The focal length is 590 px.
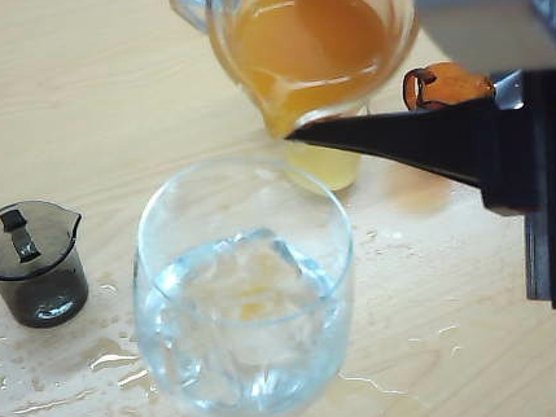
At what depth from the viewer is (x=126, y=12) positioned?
614 millimetres

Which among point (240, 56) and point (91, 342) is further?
point (91, 342)

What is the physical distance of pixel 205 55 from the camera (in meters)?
0.573

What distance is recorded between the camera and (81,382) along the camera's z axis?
1.140 feet

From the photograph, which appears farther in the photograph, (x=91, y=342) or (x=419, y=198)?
(x=419, y=198)

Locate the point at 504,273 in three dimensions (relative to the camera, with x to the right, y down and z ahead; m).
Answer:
(0.160, 0.046, 0.420)

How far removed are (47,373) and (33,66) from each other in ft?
1.033

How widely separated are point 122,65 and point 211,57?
0.278 feet

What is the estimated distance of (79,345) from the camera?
14.32 inches

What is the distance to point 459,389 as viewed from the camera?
1.181 feet

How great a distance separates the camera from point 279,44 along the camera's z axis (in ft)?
0.609

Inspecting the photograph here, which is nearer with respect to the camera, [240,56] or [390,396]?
[240,56]

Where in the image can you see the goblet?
(243, 289)

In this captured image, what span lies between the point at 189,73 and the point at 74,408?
32.7 centimetres

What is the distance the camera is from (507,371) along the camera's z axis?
37.0cm

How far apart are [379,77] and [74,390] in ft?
0.881

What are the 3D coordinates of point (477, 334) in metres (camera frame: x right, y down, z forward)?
(0.130, 0.083, 0.386)

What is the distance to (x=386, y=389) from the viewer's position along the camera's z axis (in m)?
0.357
